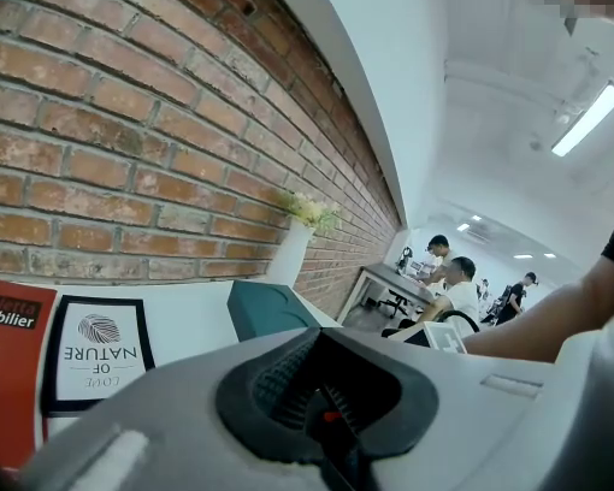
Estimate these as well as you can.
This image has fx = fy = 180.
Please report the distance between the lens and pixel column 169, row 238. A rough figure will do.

339 mm

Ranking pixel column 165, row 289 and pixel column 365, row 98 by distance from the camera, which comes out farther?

Pixel column 365, row 98

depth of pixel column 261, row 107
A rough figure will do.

361 mm

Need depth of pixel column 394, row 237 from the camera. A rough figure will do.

2729 mm

